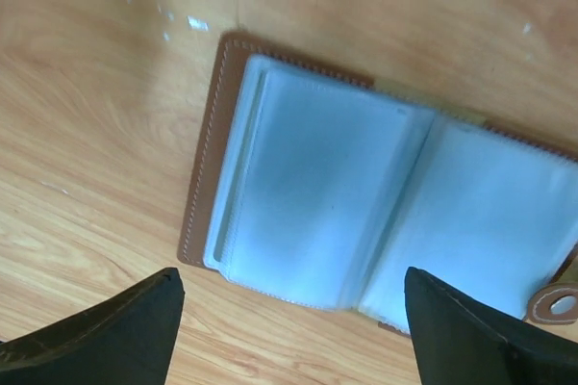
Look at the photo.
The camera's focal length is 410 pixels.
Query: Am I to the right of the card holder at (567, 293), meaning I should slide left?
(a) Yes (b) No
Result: b
